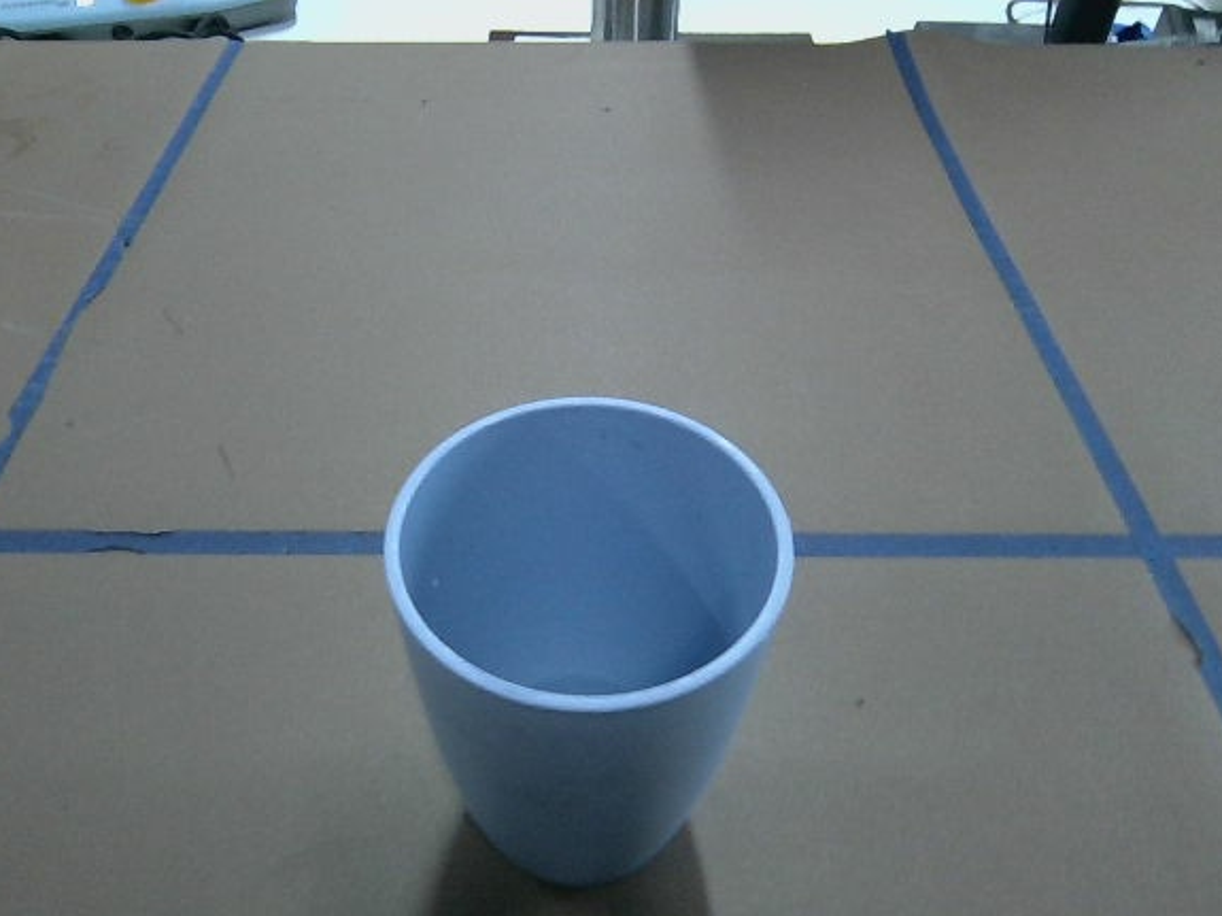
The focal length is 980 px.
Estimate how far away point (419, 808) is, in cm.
26.2
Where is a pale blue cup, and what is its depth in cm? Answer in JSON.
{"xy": [589, 551], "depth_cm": 24.4}
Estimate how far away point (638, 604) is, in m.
0.251
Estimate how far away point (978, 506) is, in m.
0.338
